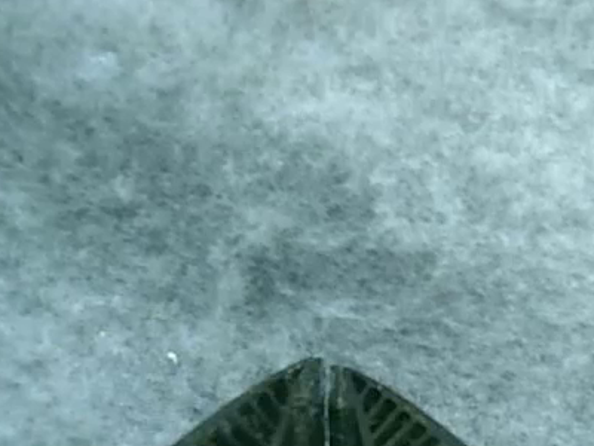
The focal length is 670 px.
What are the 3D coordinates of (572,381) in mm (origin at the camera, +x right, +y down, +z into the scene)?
(55, 32, 127)

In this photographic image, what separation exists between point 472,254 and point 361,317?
27 millimetres

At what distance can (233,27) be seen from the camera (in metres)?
0.133

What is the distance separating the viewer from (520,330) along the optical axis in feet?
0.420

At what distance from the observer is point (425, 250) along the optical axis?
0.135m

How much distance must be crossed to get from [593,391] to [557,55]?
0.069 meters

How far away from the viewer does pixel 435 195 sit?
0.136 metres

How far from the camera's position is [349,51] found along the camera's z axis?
134 mm

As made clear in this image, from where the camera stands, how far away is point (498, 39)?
135 millimetres

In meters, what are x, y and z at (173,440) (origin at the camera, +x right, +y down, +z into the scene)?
(-0.023, 0.041, 0.128)

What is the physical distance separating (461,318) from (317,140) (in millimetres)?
46

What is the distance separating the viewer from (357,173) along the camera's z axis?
0.136 meters

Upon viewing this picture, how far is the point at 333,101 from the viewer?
0.451 ft

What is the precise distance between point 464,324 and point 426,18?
0.062 meters

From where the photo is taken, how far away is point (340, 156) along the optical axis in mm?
136

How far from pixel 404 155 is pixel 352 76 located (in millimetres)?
19

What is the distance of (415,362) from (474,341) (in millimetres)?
13

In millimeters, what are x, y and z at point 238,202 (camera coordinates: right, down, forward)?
(-11, -4, 134)
